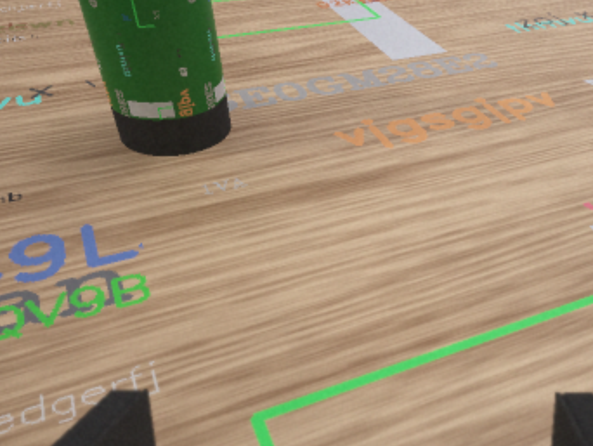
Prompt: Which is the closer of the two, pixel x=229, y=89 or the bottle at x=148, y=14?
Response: bottle at x=148, y=14

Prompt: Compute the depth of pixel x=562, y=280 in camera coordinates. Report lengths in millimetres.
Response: 176

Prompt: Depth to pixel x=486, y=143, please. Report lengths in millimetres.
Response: 246

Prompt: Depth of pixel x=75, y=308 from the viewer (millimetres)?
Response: 181

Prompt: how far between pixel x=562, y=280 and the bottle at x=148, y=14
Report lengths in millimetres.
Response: 160

